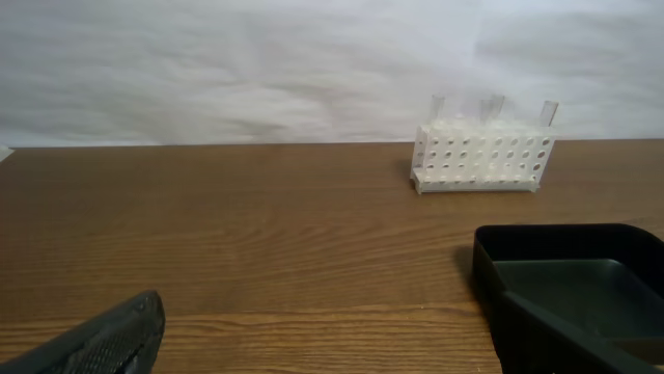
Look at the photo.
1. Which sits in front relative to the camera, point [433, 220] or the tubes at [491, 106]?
point [433, 220]
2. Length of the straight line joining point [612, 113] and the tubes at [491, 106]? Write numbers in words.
twenty-five centimetres
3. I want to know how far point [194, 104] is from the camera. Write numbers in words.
fifty-nine centimetres
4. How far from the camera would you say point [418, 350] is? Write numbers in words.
twenty-seven centimetres
